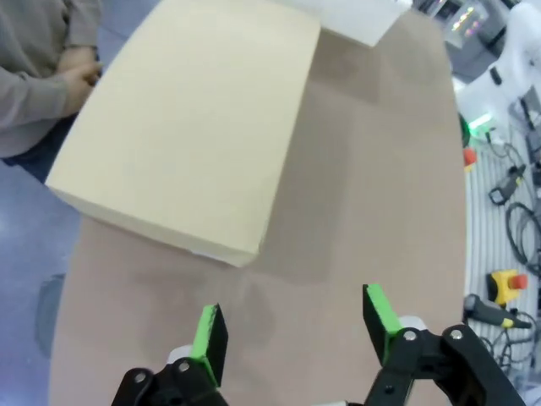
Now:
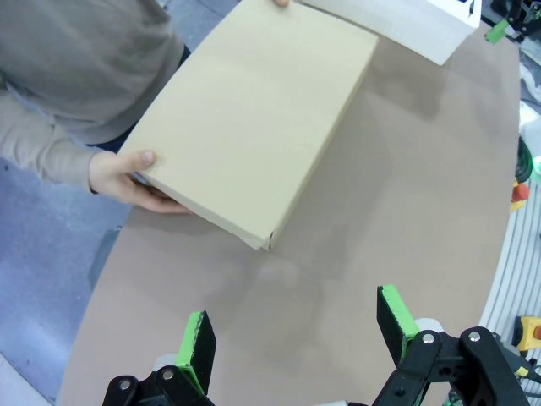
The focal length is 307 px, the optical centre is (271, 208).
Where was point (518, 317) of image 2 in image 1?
[488, 274]
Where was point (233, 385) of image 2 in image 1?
out of view
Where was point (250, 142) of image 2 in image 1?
[209, 145]
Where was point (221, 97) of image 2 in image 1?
[164, 99]
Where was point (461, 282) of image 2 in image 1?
[439, 254]
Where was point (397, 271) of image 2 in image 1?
[378, 258]
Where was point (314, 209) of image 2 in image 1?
[279, 212]
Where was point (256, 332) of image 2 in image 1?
[251, 361]
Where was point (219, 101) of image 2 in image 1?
[163, 103]
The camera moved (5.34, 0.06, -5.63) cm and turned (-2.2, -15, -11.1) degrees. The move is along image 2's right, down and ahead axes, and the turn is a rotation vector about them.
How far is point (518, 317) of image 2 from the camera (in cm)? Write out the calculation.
Same point in image 1: (488, 274)
Lens distortion: too large to triangulate
Depth ≈ 52.6 cm
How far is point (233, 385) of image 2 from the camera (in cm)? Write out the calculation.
Same point in image 1: out of view, so can't triangulate
Depth ≈ 39.8 cm
